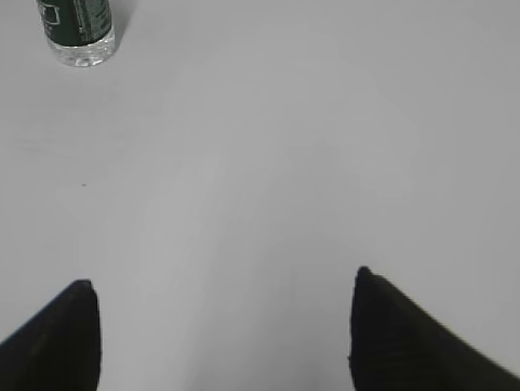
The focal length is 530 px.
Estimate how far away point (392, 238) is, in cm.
39.5
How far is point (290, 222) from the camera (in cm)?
39.9
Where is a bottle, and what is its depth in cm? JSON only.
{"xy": [72, 12], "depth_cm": 41.3}
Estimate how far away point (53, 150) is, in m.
0.425
